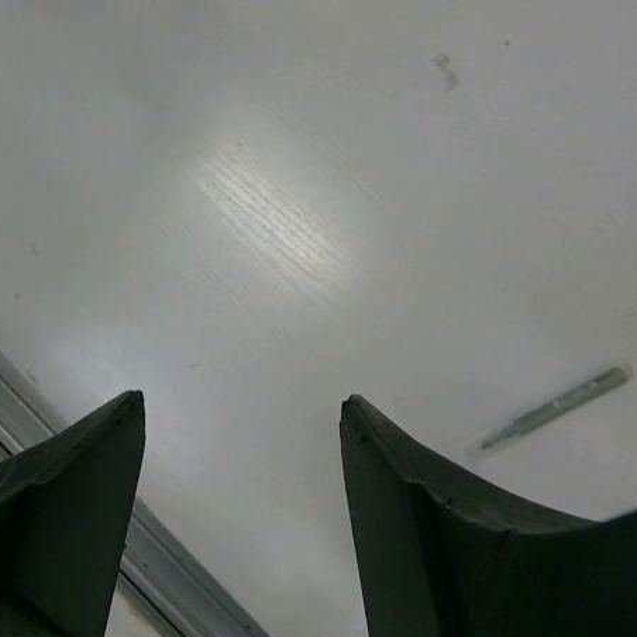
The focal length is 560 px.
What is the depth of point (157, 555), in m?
0.430
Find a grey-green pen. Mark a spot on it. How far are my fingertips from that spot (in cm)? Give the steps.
Where the fingertips would meet: pixel (240, 405), depth ≈ 14.9 cm
Grey-green pen: pixel (610, 379), depth ≈ 35.9 cm
Ahead = object depth - fingertip depth = 35.9 - 14.9 = 21.0 cm
Right of the fingertips ≈ 23.5 cm
Down from the fingertips ≈ 1.1 cm
Total distance = sqrt(ahead^2 + right^2 + down^2) = sqrt(21.0^2 + 23.5^2 + 1.1^2) = 31.5 cm
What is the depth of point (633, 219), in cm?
35.9
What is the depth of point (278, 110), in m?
0.404
